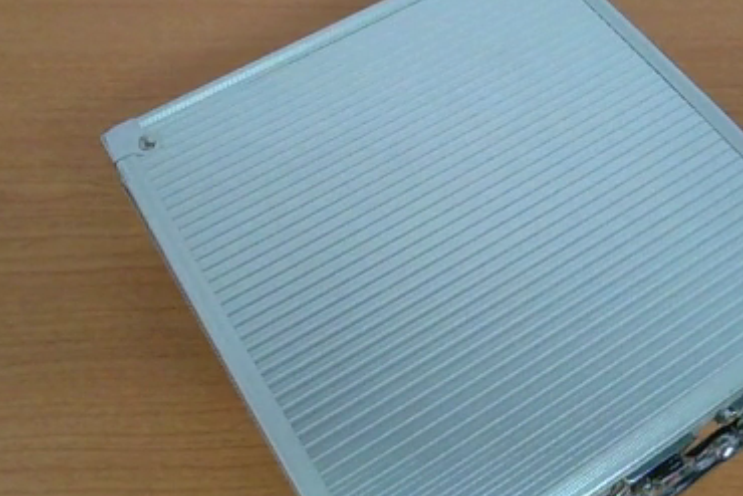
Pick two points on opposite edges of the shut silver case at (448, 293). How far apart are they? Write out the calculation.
Real size ~ 20.1 cm
Endpoints: (250, 407), (740, 128)
Apparent size = sqrt((740 - 250)**2 + (407 - 128)**2) = 564 px
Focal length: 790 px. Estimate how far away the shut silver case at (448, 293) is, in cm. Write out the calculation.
Distance = focal length * real size / apparent size = 790 * 20.1 / 564 = 28.2 cm
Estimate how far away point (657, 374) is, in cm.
24.8
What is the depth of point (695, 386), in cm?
24.6
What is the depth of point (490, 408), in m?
0.25
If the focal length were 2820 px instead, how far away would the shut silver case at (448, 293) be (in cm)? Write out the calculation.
Distance = focal length * real size / apparent size = 2820 * 20.1 / 564 = 100.5 cm
